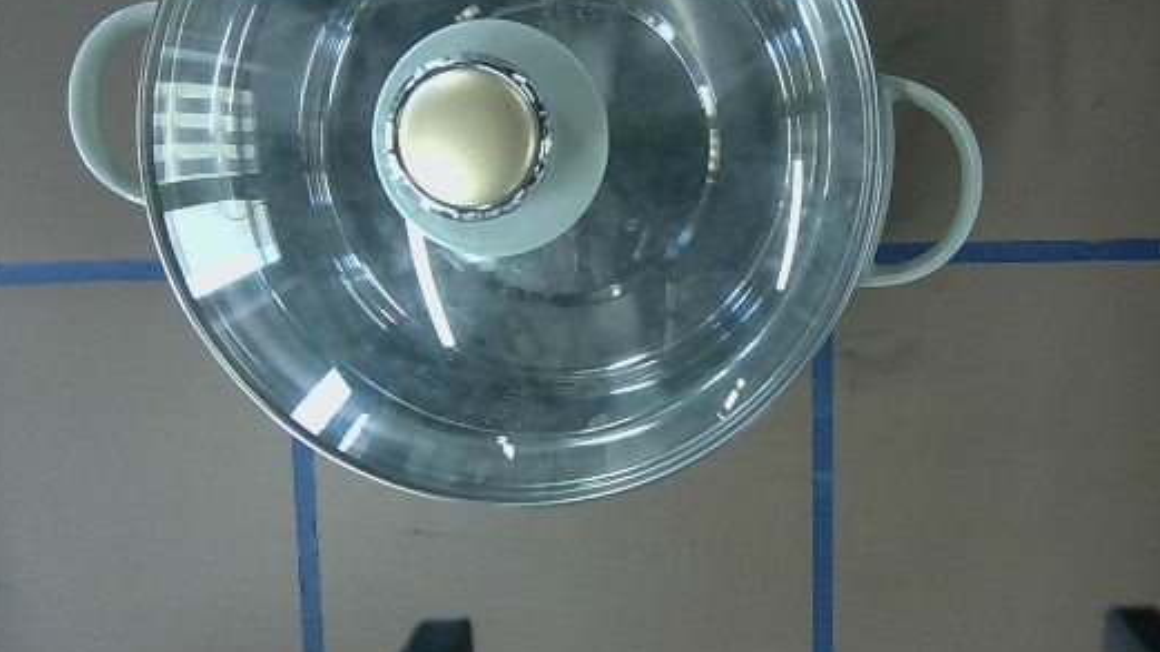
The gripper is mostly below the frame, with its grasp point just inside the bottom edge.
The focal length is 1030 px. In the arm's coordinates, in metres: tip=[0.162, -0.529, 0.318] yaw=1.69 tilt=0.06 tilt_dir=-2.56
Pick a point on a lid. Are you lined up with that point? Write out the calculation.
Lid: at (510, 123)
Going straight down, the gripper lands at: (758, 413)
Offset right in the picture ≈ -0.065 m
Offset up in the picture ≈ 0.090 m
Picture right, in the arm's axes = (cos(yaw), sin(yaw)) = (cos(1.69), sin(1.69)) = (-0.119, 0.993)
Picture up, in the arm's axes = (-sin(yaw), cos(yaw)) = (-0.993, -0.119)
Move = offset right × picture right + offset up × picture up = -0.065 × (-0.119, 0.993) + 0.090 × (-0.993, -0.119) = (-0.082, -0.075) m
New position = tip + move = (0.162, -0.529) + (-0.082, -0.075) = (0.080, -0.604) m
Distance to move = √((-0.082)² + (-0.075)²) = 0.111 m
Lined up (within 0.02 m)? 0.111 ≥ 0.02, so no
